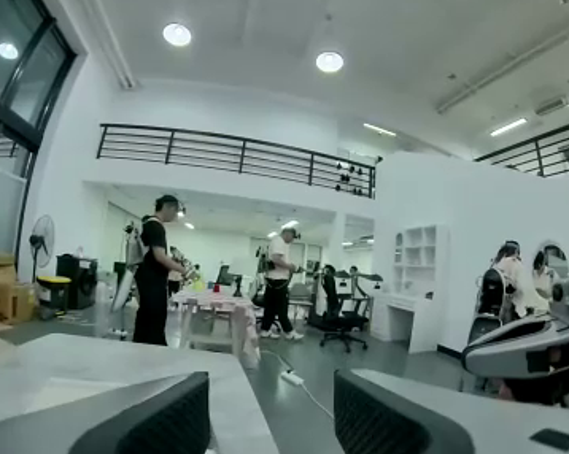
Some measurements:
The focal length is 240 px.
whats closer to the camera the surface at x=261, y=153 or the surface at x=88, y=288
Comparing the surface at x=261, y=153 and the surface at x=88, y=288, the smaller distance from the camera belongs to the surface at x=88, y=288.
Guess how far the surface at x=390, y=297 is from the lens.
The surface at x=390, y=297 appears at a camera distance of 3.52 m.
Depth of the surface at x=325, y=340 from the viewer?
From the lens, the surface at x=325, y=340 is about 3.07 m away.
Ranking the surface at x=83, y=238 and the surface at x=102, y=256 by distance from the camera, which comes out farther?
Comparing the surface at x=83, y=238 with the surface at x=102, y=256, the object at greater depth is the surface at x=102, y=256.
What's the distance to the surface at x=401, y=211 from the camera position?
The camera depth at the surface at x=401, y=211 is 4.26 m.
